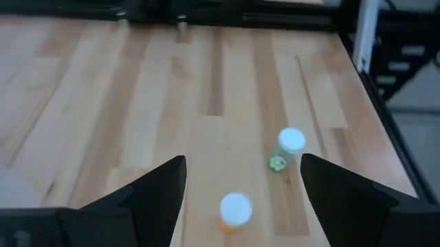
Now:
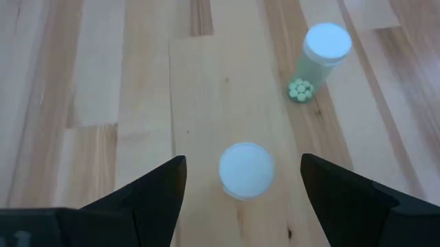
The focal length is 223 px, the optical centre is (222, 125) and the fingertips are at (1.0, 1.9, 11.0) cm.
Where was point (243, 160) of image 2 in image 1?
[235, 202]
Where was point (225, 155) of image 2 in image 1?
[225, 197]
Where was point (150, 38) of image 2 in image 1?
[180, 110]
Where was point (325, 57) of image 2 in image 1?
[289, 148]
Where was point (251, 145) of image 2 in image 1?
[241, 194]
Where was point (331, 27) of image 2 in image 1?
[294, 132]
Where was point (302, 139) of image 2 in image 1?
[275, 197]
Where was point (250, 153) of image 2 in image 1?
[240, 199]
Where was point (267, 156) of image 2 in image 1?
[250, 203]
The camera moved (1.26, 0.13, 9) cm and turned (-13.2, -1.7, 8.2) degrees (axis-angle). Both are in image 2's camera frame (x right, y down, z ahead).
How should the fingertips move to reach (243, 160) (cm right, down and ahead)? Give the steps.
Match in image 1: (235, 202)
Lens distortion: small
Corrected for the turn = (235, 202) rotated by (13.2, 1.7, -8.2) degrees = (248, 145)
Disparity in y = 145 - 160 = -15 px
Pixels from centre = 145 - 125 = 20 px
Depth = (focal length * move down - pixels from centre * move ahead) / disparity = (223 * 0.13 - 20 * 9) / (-15) = (28.99 - 180) / (-15) = -151.01 / (-15) = 10.1 cm
Right of the camera = (x - centre x) * depth / focal length = (243 - 222) * 10.1 / 223 = 1.0 cm
Down from the camera = (y - centre y) * depth / focal length = (160 - 125) * 10.1 / 223 = 1.6 cm
From the fingertips = (right, down, depth) - fingertips = (1.0, 1.6, 10.1) - (1.0, 1.9, 11.0) = (0.0, -0.3, -0.9) cm
If I closed now, would that point be between the fingertips? yes
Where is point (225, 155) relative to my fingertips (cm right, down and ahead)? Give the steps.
Match in image 1: (225, 197)
Lens distortion: small
Corrected for the turn = (225, 197) rotated by (13.2, 1.7, -8.2) degrees = (238, 142)
Disparity in x = 238 - 225 = 13 px
Pixels from centre = 238 - 222 = 16 px
Depth = (focal length * move right - pixels from centre * move ahead) / disparity = (223 * 1.26 - 16 * 9) / 13 = (280.98 - 144) / 13 = 136.98 / 13 = 10.5 cm
Right of the camera = (x - centre x) * depth / focal length = (225 - 222) * 10.5 / 223 = 0.1 cm
Down from the camera = (y - centre y) * depth / focal length = (155 - 125) * 10.5 / 223 = 1.4 cm
From the fingertips = (right, down, depth) - fingertips = (0.1, 1.4, 10.5) - (1.0, 1.9, 11.0) = (-0.9, -0.5, -0.5) cm
If I closed now, would that point be between the fingertips? yes
